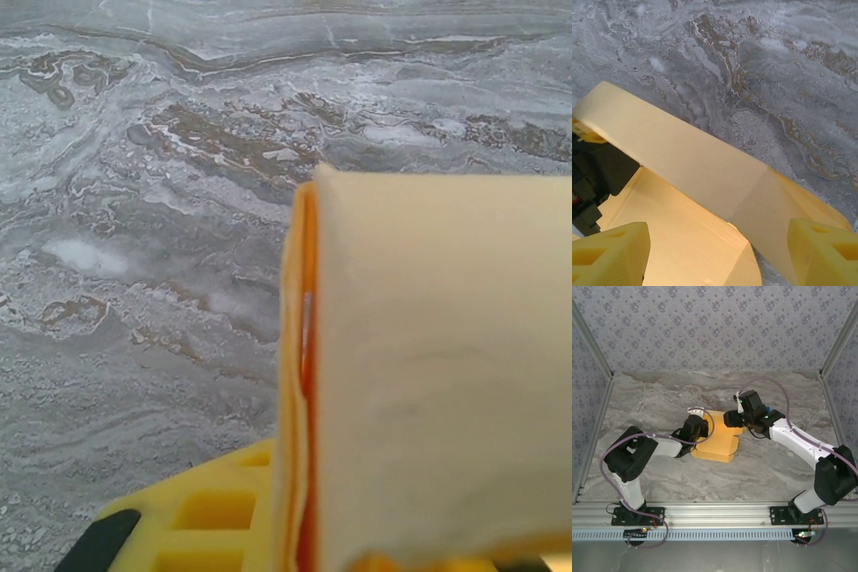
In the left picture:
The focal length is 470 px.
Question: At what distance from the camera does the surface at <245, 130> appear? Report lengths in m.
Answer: about 0.226m

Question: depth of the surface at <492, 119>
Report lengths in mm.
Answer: about 249mm

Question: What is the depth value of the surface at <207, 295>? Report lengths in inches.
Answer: about 6.8in

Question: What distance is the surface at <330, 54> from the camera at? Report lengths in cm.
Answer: about 27.1cm

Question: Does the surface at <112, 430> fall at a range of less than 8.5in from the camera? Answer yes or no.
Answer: yes

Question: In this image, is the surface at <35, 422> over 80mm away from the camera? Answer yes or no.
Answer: yes

